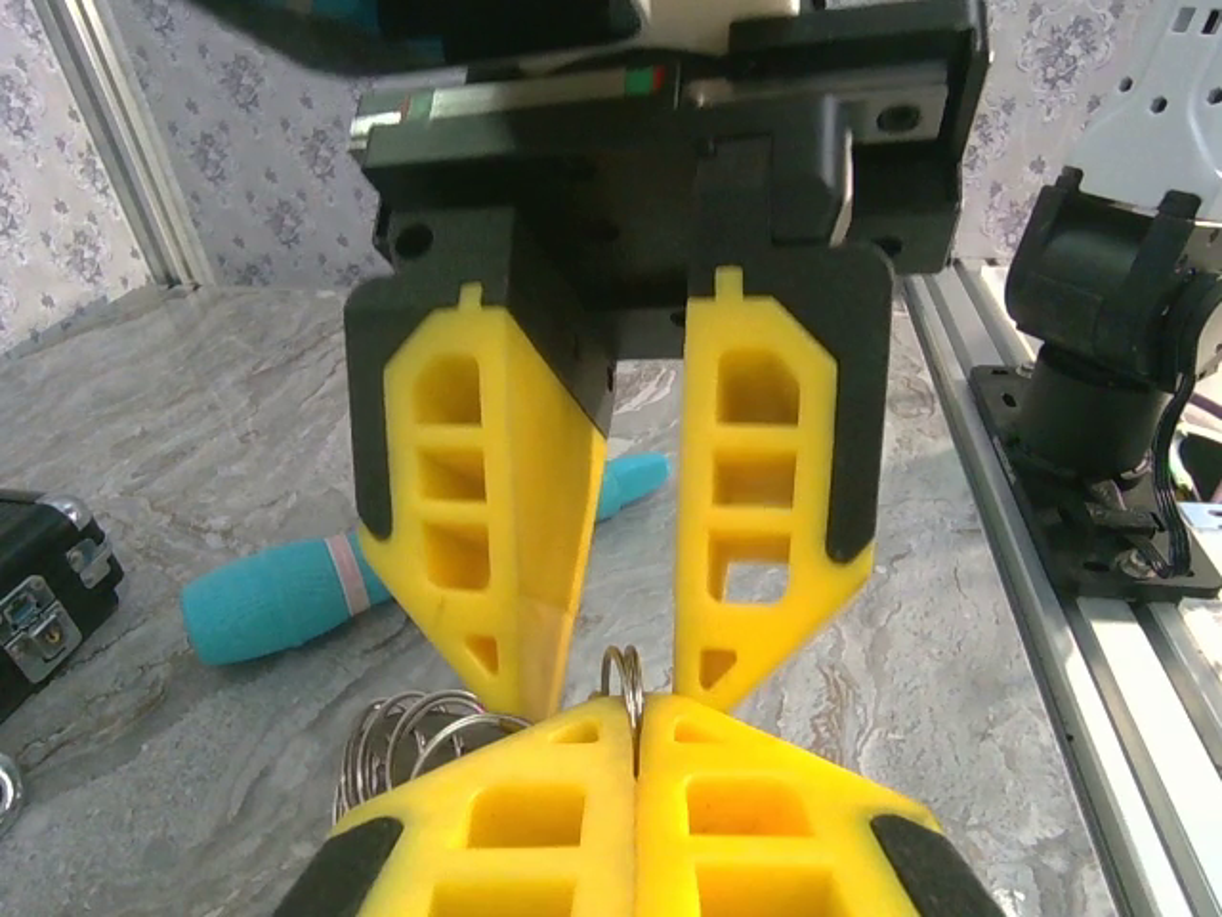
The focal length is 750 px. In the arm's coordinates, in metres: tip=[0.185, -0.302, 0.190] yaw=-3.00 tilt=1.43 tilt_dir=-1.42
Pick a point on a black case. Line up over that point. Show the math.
Black case: pixel (62, 574)
Going straight down, the gripper lands: below the image
Gap right in the image ≈ -0.253 m
Gap up in the image ≈ 0.180 m
Image right, in the arm's axes = (cos(yaw), sin(yaw)) = (cos(-3.00), sin(-3.00)) = (-0.990, -0.141)
Image up, in the arm's axes = (-sin(yaw), cos(yaw)) = (0.141, -0.990)
Move = gap right × image right + gap up × image up = -0.253 × (-0.990, -0.141) + 0.180 × (0.141, -0.990) = (0.276, -0.143) m
New position = tip + move = (0.185, -0.302) + (0.276, -0.143) = (0.461, -0.445) m
Distance to move = √(0.276² + (-0.143)²) = 0.311 m
Lined up before the move (within 0.02 m)? 0.311 ≥ 0.02, so no
